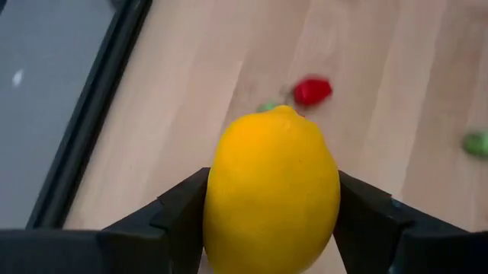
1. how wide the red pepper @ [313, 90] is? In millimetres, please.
around 36 mm
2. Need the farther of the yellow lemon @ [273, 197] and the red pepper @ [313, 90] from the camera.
the red pepper
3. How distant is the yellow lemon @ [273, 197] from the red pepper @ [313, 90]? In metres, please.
around 0.181 m
